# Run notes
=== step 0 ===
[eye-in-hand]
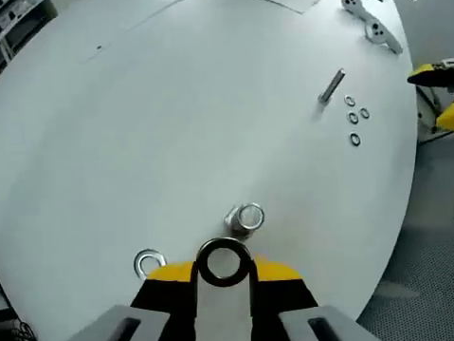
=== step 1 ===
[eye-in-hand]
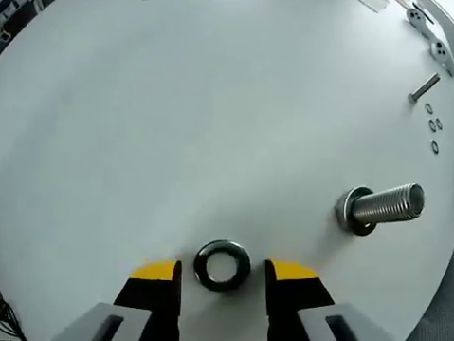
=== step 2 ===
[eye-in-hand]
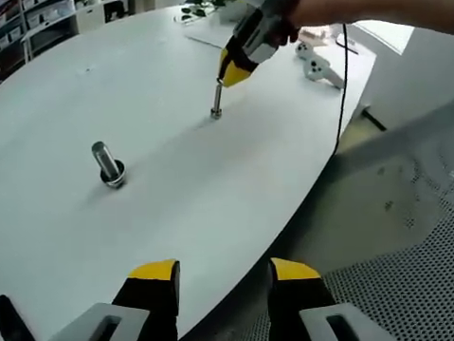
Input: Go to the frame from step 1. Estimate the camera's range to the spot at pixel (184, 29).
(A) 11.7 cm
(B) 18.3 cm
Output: B
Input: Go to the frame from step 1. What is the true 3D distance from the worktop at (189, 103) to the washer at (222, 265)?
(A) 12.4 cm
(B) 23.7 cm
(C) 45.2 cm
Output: A
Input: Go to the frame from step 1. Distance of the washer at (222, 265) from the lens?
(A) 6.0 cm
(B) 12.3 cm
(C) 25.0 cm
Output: B
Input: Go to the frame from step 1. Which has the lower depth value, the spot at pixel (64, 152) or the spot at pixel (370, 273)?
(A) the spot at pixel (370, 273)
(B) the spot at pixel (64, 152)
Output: A
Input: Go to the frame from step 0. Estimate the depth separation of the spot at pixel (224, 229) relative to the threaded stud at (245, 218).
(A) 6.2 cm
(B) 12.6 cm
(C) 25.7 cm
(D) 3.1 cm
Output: A
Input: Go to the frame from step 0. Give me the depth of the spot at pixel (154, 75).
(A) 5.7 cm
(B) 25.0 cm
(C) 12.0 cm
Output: B
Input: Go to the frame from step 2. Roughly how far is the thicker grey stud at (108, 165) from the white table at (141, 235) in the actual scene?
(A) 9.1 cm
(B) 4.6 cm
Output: A
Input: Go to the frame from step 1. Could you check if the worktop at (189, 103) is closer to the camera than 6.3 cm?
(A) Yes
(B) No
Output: B
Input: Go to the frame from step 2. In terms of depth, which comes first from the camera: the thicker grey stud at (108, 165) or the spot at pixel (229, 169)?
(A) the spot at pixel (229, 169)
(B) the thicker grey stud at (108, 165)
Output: B
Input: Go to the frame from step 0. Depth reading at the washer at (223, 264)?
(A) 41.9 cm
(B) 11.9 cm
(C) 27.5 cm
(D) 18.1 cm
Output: D
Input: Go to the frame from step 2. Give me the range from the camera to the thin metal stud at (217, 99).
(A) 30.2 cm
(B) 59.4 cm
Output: A
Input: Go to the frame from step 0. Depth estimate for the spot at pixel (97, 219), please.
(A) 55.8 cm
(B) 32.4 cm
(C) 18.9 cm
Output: C
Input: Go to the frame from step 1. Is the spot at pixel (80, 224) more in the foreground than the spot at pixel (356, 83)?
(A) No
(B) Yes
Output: B
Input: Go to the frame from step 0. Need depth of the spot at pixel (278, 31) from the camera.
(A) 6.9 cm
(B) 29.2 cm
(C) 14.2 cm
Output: B
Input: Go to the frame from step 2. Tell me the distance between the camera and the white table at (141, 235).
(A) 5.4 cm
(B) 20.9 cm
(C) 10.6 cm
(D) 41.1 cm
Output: B
